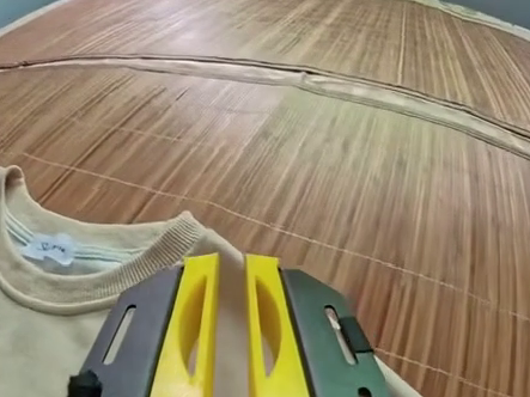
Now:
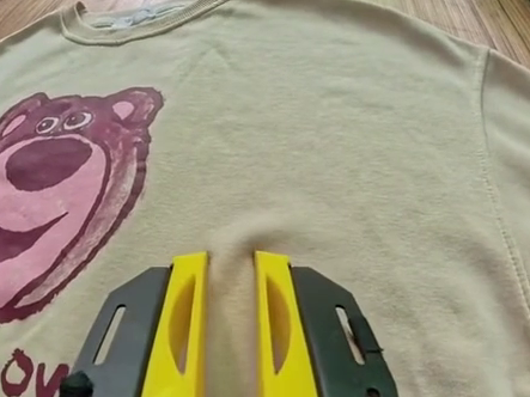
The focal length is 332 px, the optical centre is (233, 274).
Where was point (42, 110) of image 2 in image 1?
out of view
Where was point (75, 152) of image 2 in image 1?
out of view
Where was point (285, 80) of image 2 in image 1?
out of view
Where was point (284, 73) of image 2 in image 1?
out of view
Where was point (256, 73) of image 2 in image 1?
out of view
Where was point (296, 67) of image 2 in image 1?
out of view
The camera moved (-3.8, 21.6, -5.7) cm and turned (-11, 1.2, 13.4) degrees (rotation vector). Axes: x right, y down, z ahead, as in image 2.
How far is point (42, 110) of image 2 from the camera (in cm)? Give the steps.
Same point in image 1: out of view, so can't triangulate
Depth by eye ≈ 22.5 cm
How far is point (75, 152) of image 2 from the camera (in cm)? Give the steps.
Same point in image 1: out of view, so can't triangulate
Depth by eye ≈ 19.8 cm
